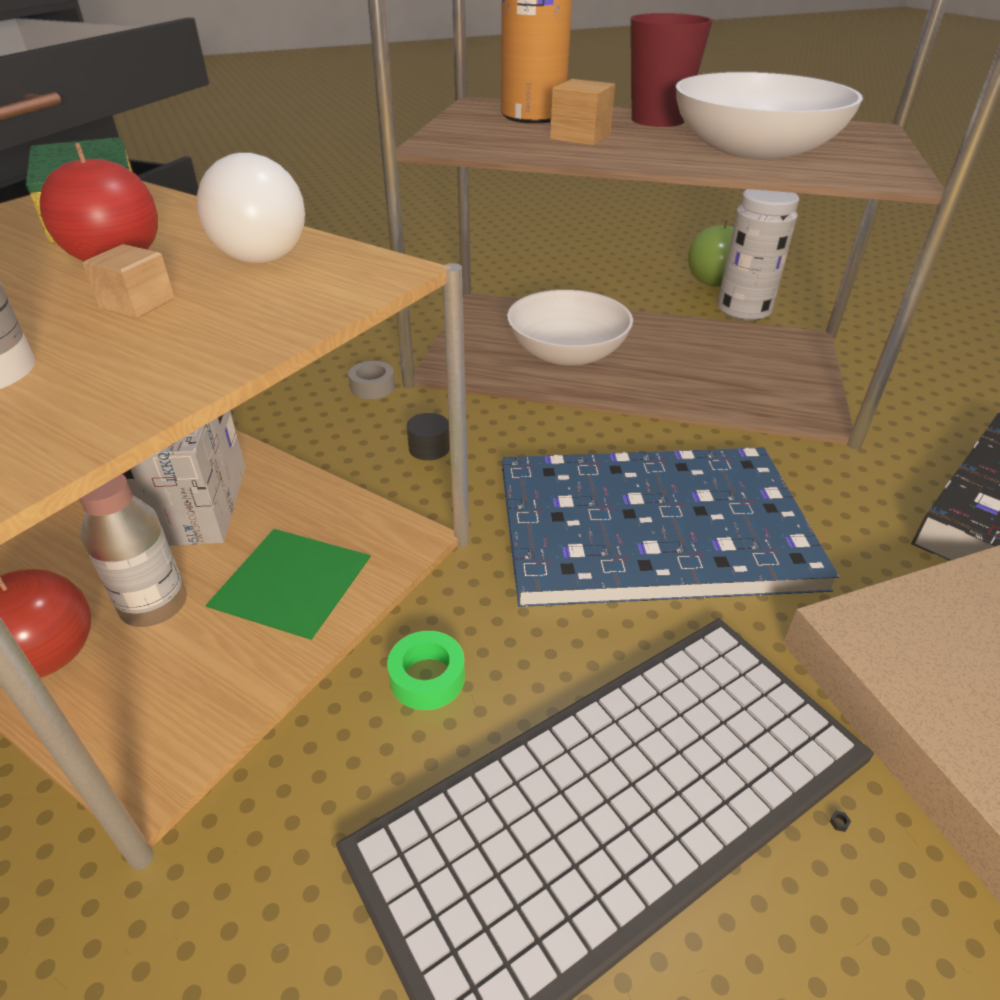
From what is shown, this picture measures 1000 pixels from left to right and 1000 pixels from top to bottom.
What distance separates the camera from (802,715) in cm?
46.8

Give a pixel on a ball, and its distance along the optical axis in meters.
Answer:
(250, 208), 0.421 meters

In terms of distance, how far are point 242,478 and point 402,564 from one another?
7.45 inches

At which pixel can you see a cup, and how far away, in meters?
(663, 63), 0.686 meters

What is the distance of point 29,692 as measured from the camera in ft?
1.005

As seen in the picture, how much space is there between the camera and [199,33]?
7.378ft

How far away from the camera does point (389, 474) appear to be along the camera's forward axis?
0.682 meters

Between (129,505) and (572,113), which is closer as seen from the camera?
(129,505)

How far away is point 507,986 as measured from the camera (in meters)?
0.352

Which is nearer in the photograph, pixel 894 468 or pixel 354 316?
pixel 354 316

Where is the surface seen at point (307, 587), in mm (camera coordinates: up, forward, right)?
(-67, 559, -146)

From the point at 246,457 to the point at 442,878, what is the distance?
1.426ft

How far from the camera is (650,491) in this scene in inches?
25.16

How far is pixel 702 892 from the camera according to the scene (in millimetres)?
394

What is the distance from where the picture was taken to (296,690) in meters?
0.491

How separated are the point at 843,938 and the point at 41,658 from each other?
1.624 ft

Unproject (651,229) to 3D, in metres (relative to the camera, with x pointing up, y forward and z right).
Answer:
(0.429, 1.166, 0.241)

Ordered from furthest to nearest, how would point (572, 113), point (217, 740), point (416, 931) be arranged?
point (572, 113)
point (217, 740)
point (416, 931)

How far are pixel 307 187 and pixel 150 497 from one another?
3.081ft
